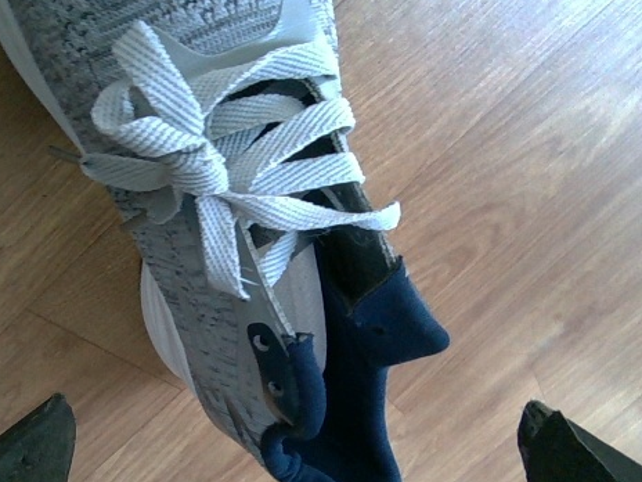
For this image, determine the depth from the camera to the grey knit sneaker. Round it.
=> Roughly 13 cm.
